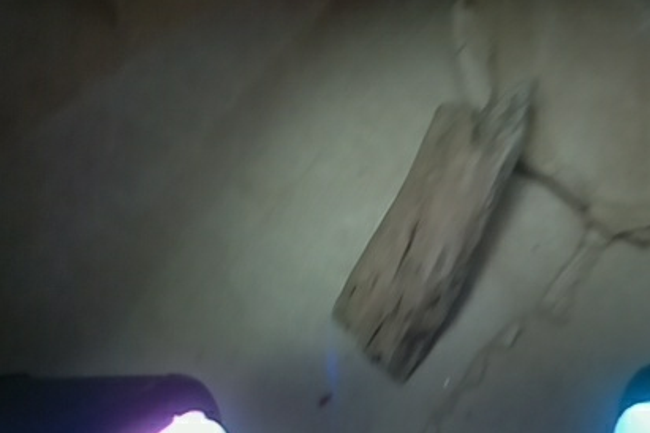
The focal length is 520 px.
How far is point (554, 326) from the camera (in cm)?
12.1
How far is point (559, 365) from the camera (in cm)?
11.9
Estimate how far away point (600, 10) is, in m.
0.131
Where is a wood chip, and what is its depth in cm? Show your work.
Location: (435, 228)
Opposite edges: (367, 358), (502, 101)
Span in the image = √((502 − 367)² + (358 − 101)²) = 290 px
True span ≈ 6.2 cm
Distance = focal length × true span / span in the image = 520 × 6.2 / 290 = 11.1 cm
